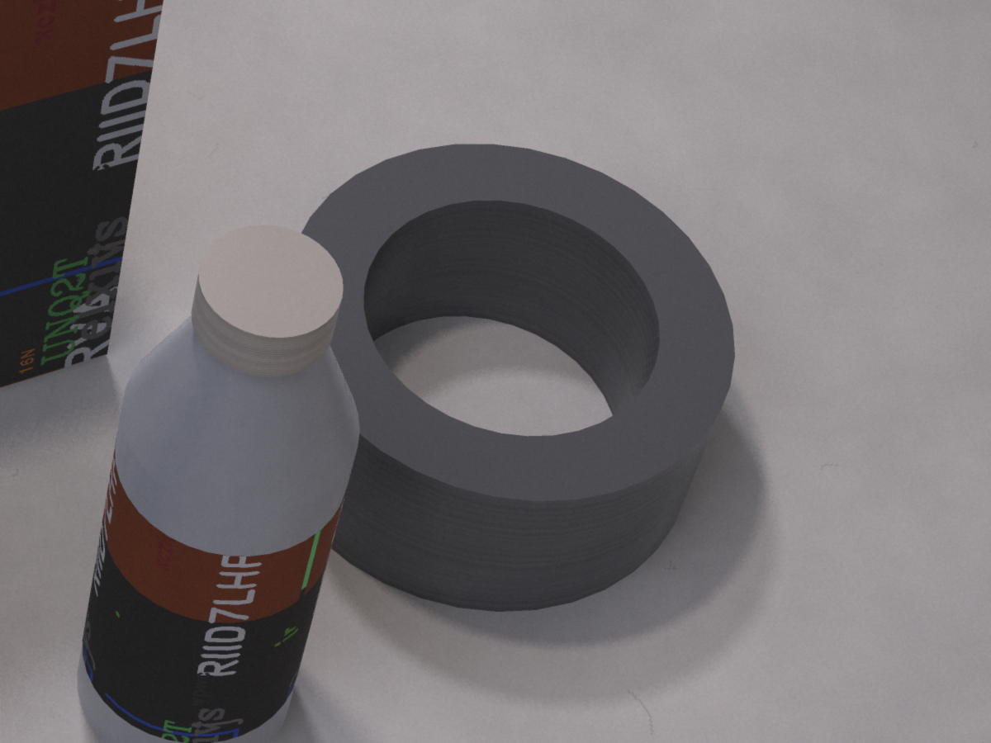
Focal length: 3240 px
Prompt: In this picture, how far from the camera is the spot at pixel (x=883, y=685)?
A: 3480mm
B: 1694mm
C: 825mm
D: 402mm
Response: C: 825mm

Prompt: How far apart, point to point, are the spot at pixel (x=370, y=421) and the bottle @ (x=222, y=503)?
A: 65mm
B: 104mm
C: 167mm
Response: B: 104mm

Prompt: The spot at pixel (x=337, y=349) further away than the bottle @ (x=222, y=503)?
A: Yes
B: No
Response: A: Yes

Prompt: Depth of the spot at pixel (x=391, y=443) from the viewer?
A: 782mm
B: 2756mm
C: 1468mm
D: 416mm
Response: A: 782mm

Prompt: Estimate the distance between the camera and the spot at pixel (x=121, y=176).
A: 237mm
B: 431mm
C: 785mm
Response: C: 785mm

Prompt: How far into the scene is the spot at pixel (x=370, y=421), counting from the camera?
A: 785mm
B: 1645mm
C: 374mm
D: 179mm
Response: A: 785mm

